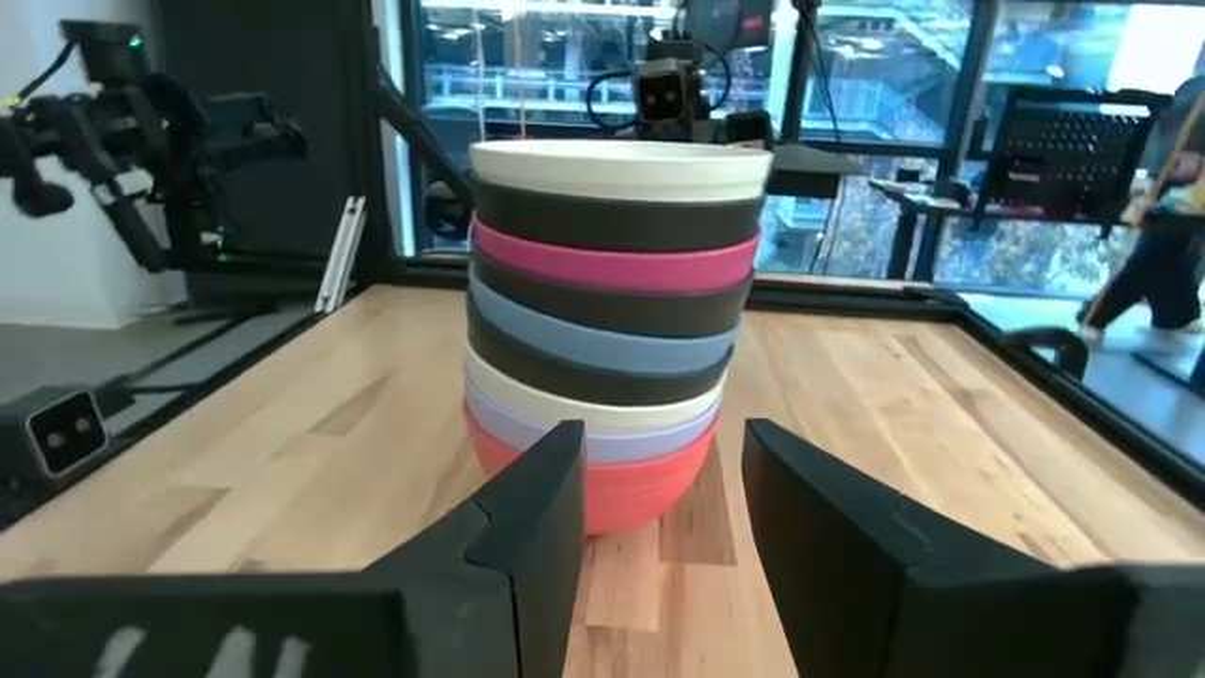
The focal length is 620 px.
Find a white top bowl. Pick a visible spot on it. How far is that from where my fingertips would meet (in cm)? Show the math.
Where the fingertips would meet: pixel (674, 444), depth ≈ 10.9 cm
White top bowl: pixel (588, 168), depth ≈ 24.4 cm
Forward = object depth - fingertip depth = 24.4 - 10.9 = 13.5 cm
Right of the fingertips ≈ -2.1 cm
Down from the fingertips ≈ -8.7 cm
Straight-line distance = √(forward² + right² + down²) = √(13.5² + (-2.1)² + (-8.7)²) = 16.2 cm
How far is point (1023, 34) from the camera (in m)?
3.439
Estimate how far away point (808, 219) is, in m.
3.274
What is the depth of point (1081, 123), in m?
2.035
